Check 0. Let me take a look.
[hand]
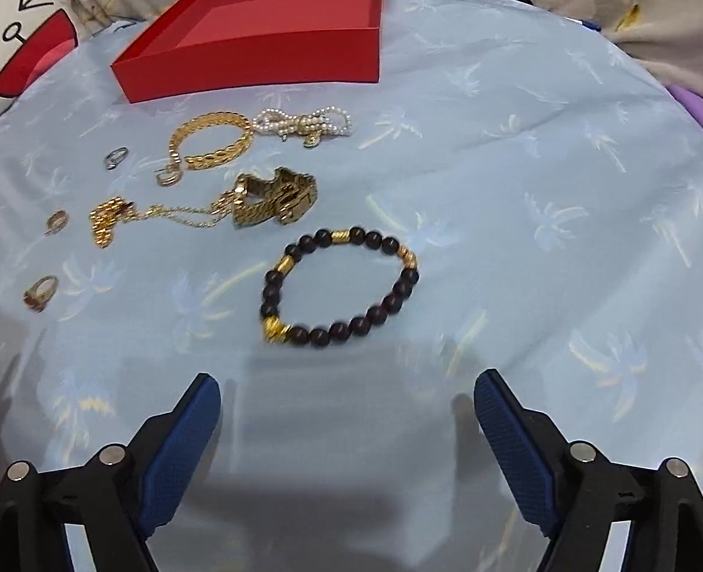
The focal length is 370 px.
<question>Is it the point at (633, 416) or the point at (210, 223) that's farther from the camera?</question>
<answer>point at (210, 223)</answer>
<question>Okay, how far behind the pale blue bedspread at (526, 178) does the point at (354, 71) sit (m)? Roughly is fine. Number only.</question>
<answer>0.05</answer>
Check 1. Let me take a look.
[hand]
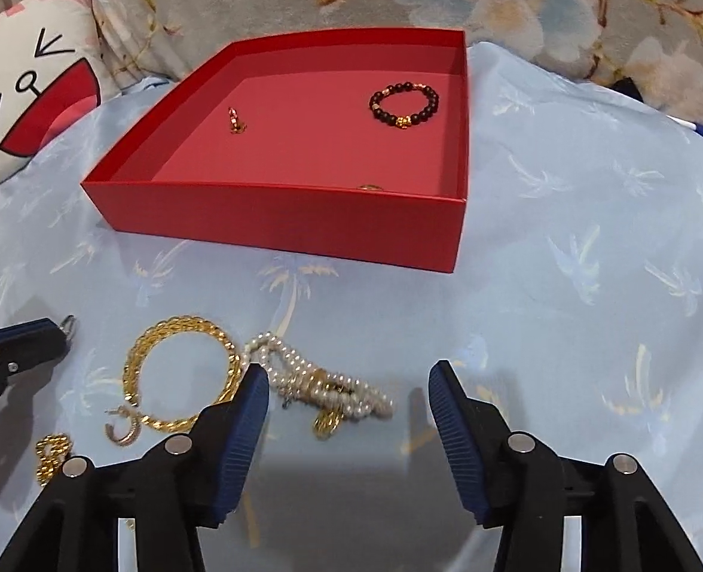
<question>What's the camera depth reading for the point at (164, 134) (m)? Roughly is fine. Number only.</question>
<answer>0.26</answer>
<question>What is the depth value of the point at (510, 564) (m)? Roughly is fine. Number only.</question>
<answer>0.04</answer>
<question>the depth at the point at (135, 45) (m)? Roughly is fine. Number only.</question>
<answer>0.43</answer>
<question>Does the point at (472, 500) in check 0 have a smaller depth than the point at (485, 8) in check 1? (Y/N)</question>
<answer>Y</answer>
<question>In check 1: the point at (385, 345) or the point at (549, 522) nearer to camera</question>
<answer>point at (549, 522)</answer>
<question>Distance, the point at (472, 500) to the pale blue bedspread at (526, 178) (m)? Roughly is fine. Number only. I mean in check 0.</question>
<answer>0.18</answer>
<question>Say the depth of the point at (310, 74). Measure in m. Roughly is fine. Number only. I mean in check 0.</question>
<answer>0.26</answer>
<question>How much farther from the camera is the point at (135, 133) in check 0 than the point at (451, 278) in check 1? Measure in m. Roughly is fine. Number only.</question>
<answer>0.06</answer>
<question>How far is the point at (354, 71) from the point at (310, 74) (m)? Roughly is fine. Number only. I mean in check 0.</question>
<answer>0.03</answer>
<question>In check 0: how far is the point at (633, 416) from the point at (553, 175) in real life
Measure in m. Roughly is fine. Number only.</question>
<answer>0.15</answer>
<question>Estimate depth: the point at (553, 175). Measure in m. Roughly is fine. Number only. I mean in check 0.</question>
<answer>0.20</answer>
